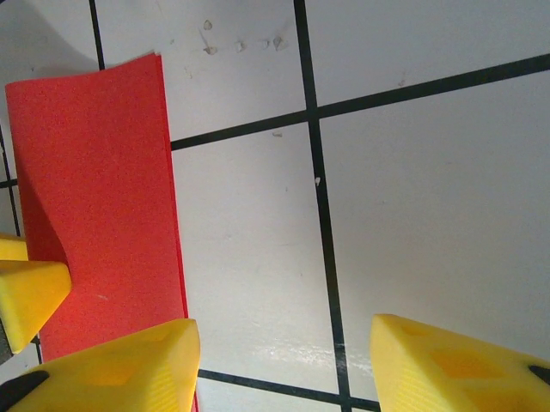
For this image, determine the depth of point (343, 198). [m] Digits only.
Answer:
0.111
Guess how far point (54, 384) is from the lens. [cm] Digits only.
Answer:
6.1
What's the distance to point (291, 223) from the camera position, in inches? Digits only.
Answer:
4.8
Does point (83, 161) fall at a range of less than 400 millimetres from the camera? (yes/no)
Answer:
Yes.
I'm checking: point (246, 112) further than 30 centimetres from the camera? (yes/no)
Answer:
No.
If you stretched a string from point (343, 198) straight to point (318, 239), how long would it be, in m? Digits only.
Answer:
0.017
